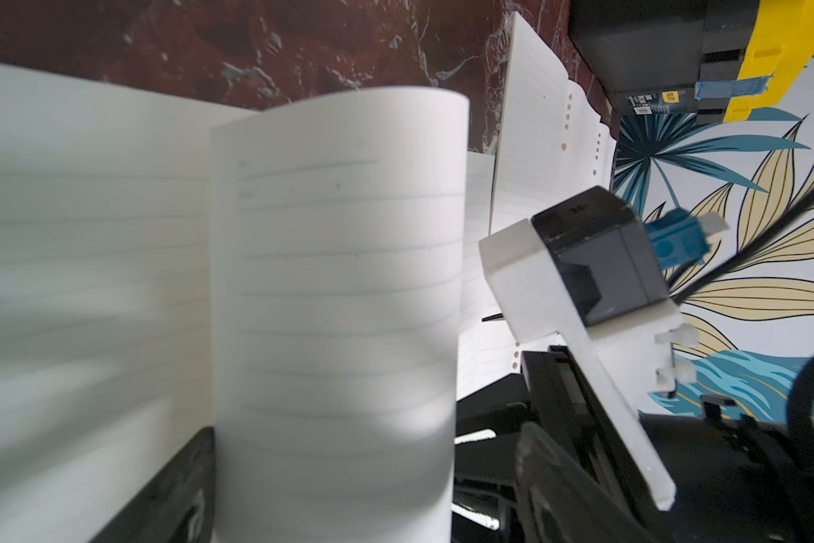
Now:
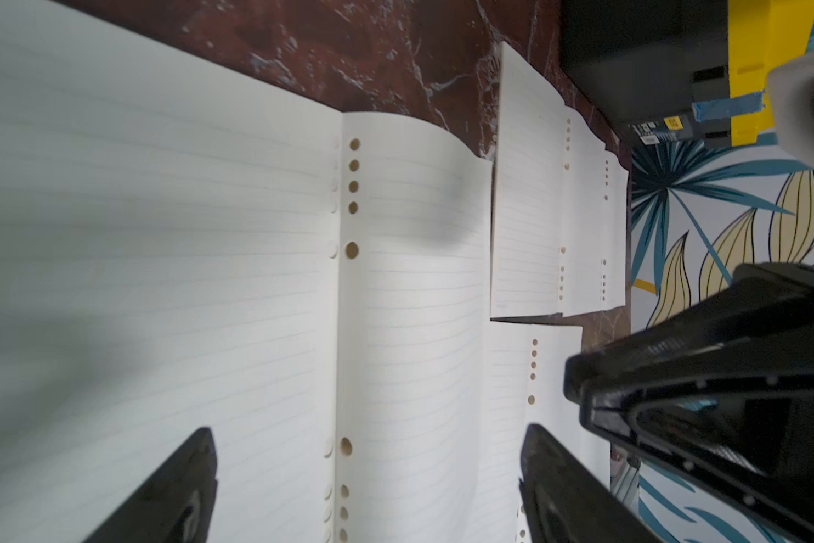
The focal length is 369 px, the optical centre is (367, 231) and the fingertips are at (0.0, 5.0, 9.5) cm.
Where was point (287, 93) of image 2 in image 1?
[269, 112]
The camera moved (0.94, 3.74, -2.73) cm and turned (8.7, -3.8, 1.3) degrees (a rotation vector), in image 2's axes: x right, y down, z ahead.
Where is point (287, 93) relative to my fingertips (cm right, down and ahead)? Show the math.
In image 1: (269, 112)
Lens distortion: small
With the camera's turn undone = (269, 112) rotated by (-8.7, 3.8, -1.3) degrees = (296, 175)
Parallax in y = 175 − 93 = 82 px
Pixels from centre = 175 − 231 = -56 px
Depth = (focal length × move down − pixels from centre × move ahead) ÷ parallax = (369 × 3.74 − (-56) × (-2.73)) ÷ 82 = (1380.06 − 152.88) ÷ 82 = 1227.18 ÷ 82 = 15.0 cm
Right of the camera ≈ -3.3 cm
Down from the camera ≈ -5.2 cm
From the fingertips = (right, down, depth) − fingertips = (-3.3, -5.2, 15.0) − (0.0, 5.0, 9.5) = (-3.3, -10.2, 5.5) cm
If I closed now, would that point be between the fingertips? no
